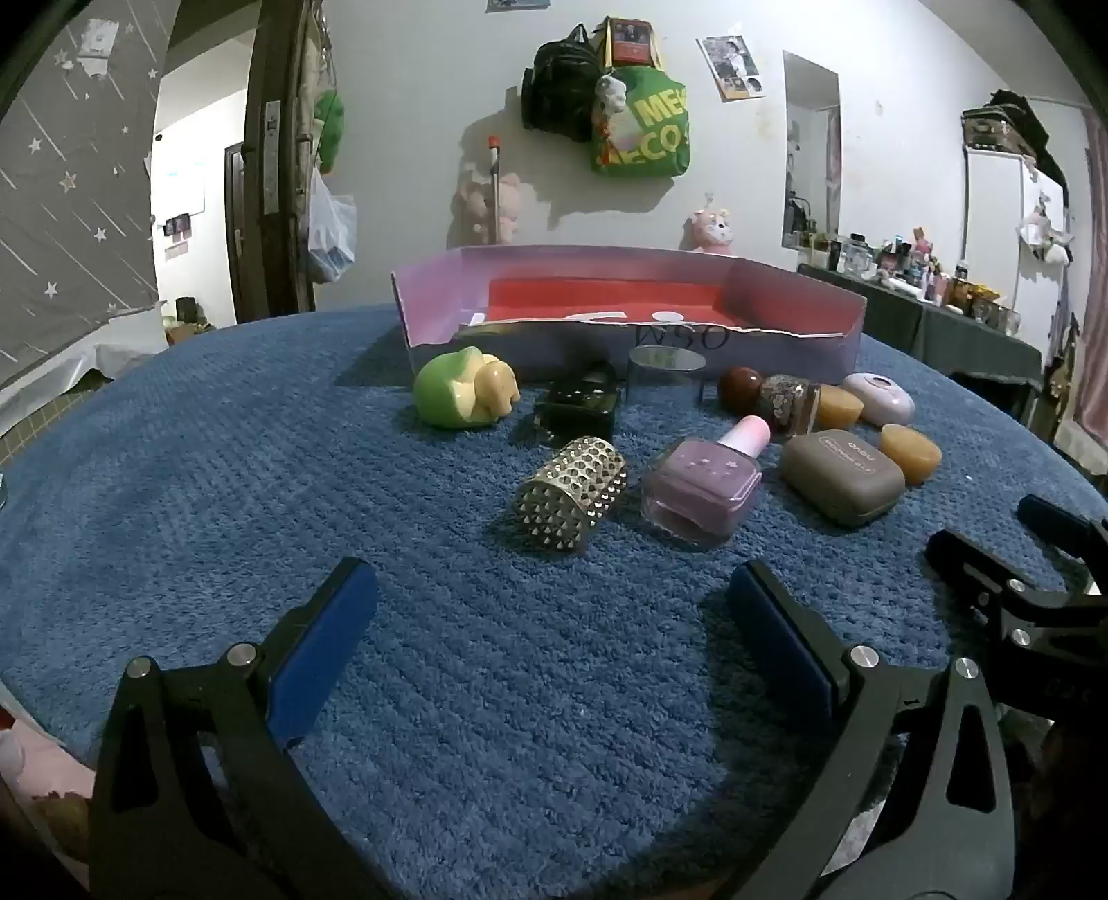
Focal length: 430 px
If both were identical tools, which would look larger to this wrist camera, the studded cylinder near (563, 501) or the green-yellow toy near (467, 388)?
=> the studded cylinder
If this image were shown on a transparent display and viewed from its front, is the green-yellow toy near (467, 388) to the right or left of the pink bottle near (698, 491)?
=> left
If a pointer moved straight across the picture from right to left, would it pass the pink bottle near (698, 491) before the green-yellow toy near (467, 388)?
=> yes
